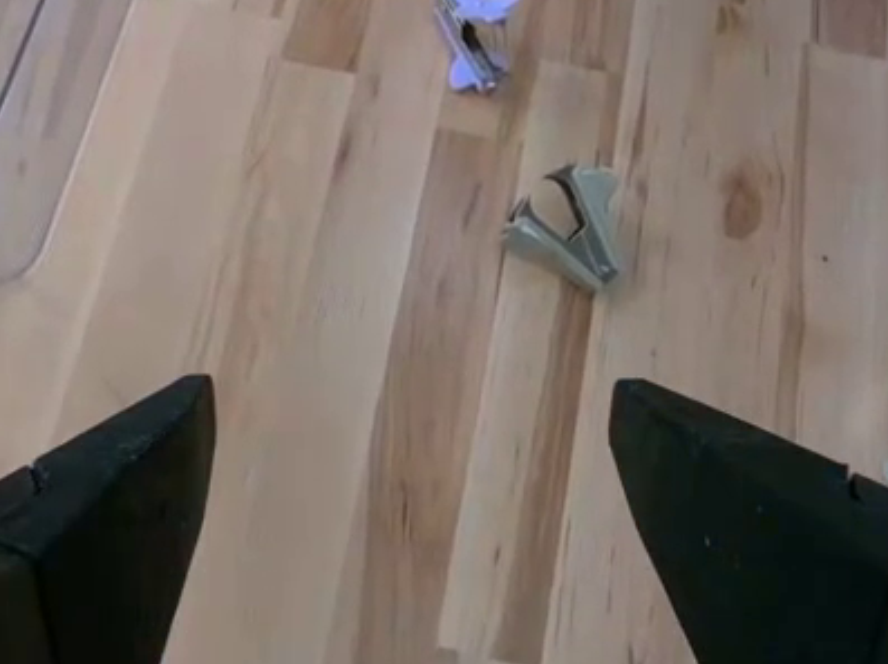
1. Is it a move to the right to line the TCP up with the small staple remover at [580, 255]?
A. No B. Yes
B.
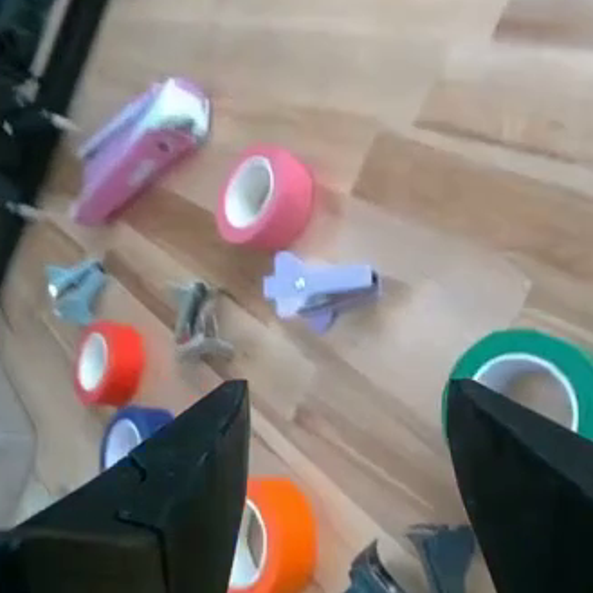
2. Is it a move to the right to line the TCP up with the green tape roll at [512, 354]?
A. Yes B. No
A.
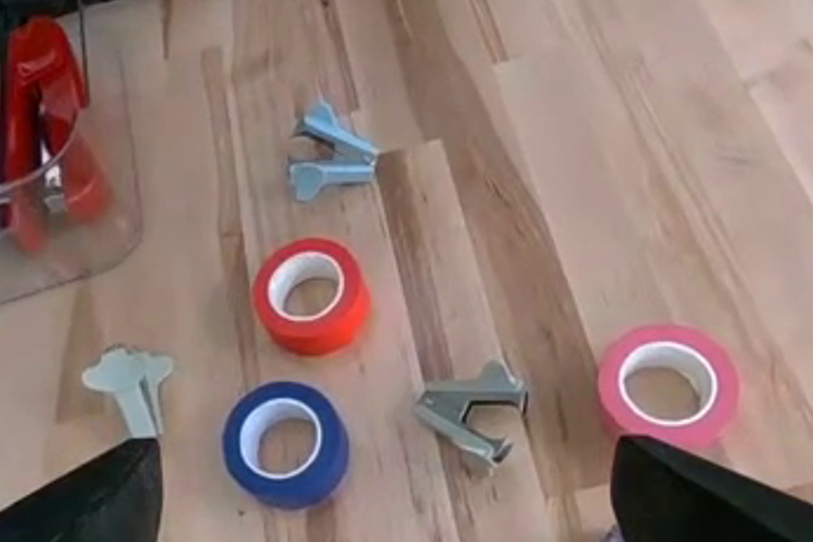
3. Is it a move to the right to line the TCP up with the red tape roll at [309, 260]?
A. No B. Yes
A.
